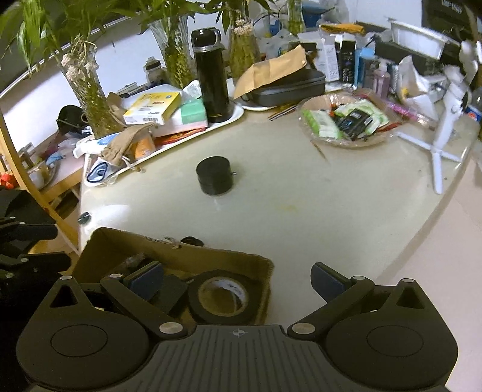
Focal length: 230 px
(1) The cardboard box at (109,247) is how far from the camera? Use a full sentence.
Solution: From where the picture was taken, the cardboard box at (109,247) is about 27.8 centimetres away.
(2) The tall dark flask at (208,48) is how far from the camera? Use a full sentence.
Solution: From where the picture was taken, the tall dark flask at (208,48) is about 38.7 centimetres away.
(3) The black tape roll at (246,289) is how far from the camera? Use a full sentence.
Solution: From where the picture was taken, the black tape roll at (246,289) is about 23.1 centimetres away.
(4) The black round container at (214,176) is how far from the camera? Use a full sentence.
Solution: From where the picture was taken, the black round container at (214,176) is about 34.4 centimetres away.
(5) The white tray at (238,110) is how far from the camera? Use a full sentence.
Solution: From where the picture was taken, the white tray at (238,110) is about 53.4 centimetres away.
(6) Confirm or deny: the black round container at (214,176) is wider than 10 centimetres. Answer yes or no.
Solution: No.
